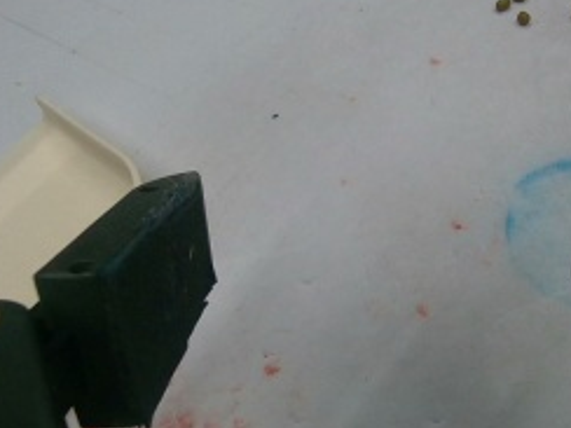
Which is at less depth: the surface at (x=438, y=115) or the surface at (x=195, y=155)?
The surface at (x=438, y=115)
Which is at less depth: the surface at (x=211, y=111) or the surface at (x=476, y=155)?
The surface at (x=476, y=155)
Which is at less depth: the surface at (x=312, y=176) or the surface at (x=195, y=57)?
The surface at (x=312, y=176)
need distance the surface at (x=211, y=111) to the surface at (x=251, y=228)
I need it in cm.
6.2 cm
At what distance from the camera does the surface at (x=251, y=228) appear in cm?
17.4 cm
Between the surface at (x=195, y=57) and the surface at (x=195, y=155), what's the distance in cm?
5.8 cm
